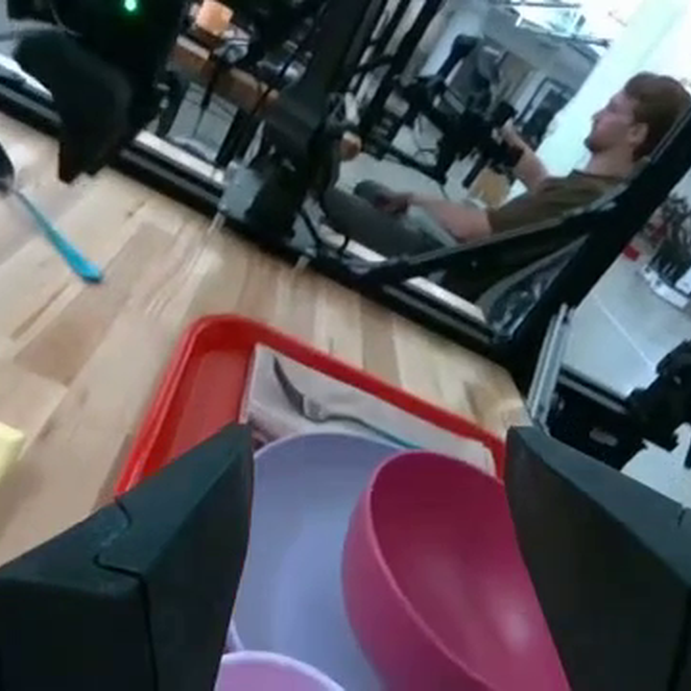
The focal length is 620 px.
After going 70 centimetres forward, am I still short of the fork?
no

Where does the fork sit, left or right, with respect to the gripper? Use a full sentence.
Measured against the claw, the fork lies left.

